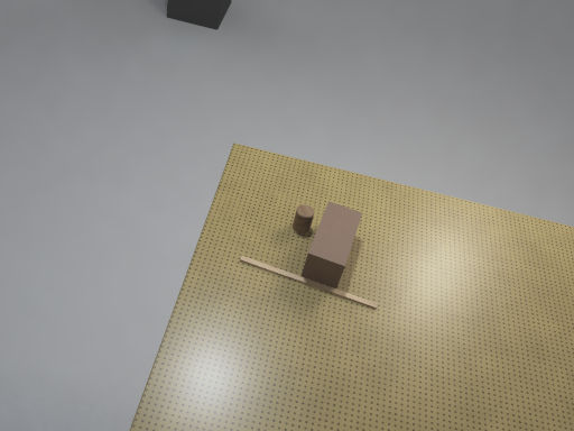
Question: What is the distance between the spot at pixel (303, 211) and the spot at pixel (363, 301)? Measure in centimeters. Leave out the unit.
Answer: 18.3

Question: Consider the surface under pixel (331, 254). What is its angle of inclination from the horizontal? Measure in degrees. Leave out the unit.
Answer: 1

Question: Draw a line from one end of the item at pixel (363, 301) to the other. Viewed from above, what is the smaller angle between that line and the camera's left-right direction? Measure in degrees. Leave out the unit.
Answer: 17

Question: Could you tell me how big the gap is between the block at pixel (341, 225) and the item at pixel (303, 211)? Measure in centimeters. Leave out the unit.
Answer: 1.5

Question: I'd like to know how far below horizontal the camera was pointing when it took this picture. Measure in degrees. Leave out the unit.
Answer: 44

